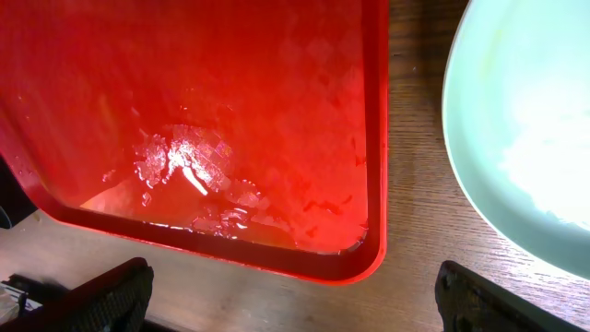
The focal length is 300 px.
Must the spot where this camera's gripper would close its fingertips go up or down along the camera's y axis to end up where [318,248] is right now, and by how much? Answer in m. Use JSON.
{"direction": "down", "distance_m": 0.028}

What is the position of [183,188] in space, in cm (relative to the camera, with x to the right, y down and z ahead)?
(-9.4, 2.1, 25.9)

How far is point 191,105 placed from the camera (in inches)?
8.49

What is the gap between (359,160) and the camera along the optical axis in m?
0.181

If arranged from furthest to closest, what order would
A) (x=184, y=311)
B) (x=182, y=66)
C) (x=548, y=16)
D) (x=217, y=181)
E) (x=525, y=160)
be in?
(x=184, y=311), (x=217, y=181), (x=182, y=66), (x=525, y=160), (x=548, y=16)

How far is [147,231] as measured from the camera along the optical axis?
30.1 cm

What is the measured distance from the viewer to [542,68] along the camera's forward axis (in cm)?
12.7

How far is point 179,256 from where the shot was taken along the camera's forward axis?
312 millimetres

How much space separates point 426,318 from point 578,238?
4.37 inches

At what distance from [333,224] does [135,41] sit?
191 mm

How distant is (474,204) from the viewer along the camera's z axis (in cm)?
14.8

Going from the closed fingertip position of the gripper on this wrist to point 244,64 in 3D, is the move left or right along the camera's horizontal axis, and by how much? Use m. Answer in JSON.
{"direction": "left", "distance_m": 0.029}

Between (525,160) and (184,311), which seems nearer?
(525,160)

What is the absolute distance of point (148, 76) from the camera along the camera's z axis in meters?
0.220

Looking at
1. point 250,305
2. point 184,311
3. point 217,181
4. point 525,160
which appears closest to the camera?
point 525,160

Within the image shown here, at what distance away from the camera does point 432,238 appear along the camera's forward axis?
0.609 feet

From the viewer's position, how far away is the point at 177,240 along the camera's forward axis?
0.927ft

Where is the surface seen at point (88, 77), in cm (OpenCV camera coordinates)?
(-17.1, -7.3, 24.8)

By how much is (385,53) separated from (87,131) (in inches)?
10.85

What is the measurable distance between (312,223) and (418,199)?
0.076m

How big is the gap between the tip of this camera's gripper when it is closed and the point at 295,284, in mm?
176

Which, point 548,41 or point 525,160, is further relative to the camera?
point 525,160

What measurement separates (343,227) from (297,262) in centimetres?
5.1

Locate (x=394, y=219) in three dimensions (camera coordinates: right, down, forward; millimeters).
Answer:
(65, 35, 191)

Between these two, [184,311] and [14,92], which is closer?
[14,92]

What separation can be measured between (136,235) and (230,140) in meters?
0.169

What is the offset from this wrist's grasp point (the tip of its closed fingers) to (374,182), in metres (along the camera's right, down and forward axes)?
(0.050, -0.024, 0.087)
